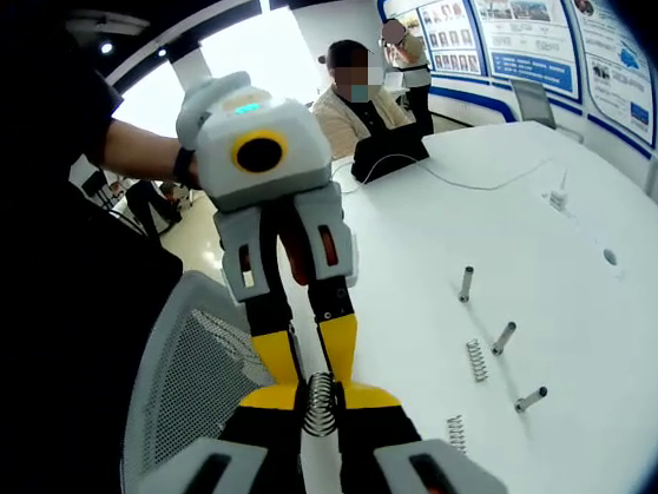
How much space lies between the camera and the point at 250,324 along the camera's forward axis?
0.128 meters

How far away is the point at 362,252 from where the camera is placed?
0.423 metres

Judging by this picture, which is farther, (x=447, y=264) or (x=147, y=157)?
(x=447, y=264)

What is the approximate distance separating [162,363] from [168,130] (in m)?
4.480

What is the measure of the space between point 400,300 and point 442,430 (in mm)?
186

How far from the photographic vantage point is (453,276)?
1.083 feet

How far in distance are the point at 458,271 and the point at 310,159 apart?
0.302m

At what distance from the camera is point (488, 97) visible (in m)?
1.991

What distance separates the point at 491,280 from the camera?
0.994 feet

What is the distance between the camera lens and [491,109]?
6.712 feet

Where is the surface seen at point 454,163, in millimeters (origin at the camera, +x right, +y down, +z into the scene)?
(332, -227, 574)

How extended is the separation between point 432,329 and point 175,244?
3037 millimetres

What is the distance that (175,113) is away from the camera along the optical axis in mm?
3136

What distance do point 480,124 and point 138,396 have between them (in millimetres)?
3407

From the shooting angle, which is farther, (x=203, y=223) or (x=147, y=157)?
(x=203, y=223)

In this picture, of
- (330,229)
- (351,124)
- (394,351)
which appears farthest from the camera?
(351,124)

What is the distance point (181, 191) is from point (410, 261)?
391.1cm

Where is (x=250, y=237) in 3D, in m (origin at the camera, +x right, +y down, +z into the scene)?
(-0.047, -0.006, 0.145)

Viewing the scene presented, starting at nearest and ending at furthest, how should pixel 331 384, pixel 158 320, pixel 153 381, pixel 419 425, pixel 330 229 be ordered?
pixel 331 384
pixel 330 229
pixel 153 381
pixel 419 425
pixel 158 320

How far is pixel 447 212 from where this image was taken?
43.7 centimetres

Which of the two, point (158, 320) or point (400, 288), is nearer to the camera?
point (158, 320)

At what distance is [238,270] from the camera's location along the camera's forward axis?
0.450 feet

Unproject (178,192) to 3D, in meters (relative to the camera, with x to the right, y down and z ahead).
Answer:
(-2.324, -0.891, 3.307)
